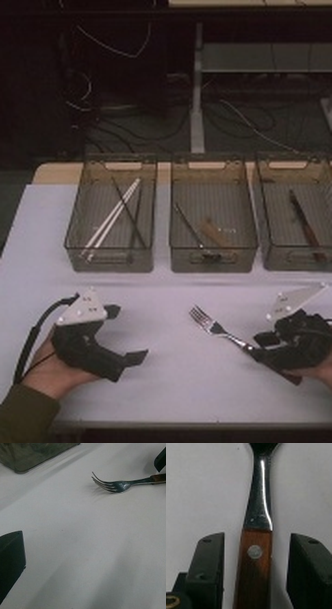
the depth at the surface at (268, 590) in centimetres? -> 9.4 cm
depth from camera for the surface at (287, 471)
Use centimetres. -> 13.7 cm
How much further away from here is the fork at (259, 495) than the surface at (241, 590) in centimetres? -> 2.1 cm
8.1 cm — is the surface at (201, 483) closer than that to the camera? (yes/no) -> no
